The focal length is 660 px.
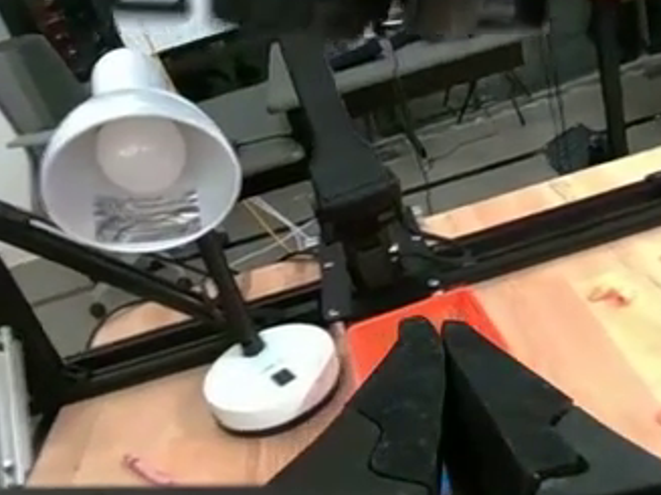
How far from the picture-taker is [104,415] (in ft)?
2.22

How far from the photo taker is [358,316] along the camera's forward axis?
64.8 cm

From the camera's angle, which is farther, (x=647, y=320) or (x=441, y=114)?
(x=441, y=114)

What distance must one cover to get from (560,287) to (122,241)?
0.40 metres

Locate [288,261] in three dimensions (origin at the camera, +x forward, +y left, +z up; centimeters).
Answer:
(85.6, 5.2, -1.8)

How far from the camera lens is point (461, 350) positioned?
90 millimetres

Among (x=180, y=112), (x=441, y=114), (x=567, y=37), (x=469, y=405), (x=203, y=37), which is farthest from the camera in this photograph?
(x=441, y=114)

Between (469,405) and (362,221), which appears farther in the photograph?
(362,221)

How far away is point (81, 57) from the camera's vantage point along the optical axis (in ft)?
10.90

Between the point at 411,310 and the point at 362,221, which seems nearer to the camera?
the point at 411,310

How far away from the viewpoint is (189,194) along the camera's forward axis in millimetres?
504

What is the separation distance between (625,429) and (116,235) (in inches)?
15.58

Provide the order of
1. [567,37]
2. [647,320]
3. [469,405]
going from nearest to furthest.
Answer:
[469,405] < [647,320] < [567,37]

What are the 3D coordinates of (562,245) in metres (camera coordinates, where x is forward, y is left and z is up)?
(0.670, -0.245, 0.002)

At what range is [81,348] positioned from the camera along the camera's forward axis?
0.76 metres

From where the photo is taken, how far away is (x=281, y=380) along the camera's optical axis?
1.911 ft

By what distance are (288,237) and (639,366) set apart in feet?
7.74

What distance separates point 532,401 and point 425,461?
1.9cm

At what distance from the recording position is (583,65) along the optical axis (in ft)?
11.06

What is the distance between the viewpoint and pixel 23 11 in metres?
3.35

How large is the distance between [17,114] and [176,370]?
232.4cm

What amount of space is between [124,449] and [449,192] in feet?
7.84

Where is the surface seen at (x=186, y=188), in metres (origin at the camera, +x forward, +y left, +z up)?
(0.499, 0.106, 0.044)
